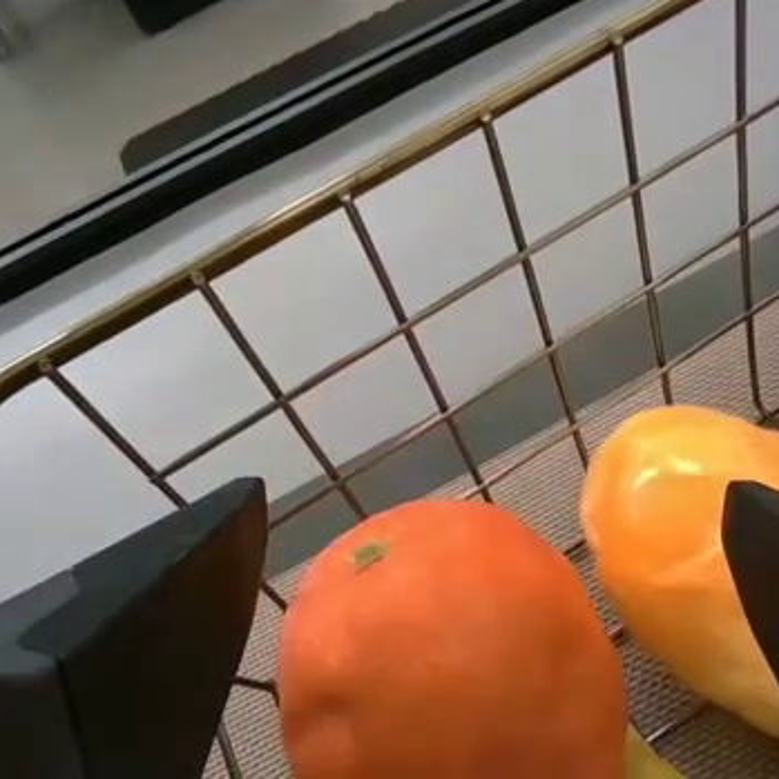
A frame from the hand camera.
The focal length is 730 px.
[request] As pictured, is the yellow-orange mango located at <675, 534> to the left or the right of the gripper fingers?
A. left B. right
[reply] B. right
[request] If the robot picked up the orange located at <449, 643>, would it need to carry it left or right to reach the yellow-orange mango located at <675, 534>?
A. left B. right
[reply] B. right
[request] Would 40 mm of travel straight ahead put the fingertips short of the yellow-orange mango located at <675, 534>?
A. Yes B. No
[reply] B. No
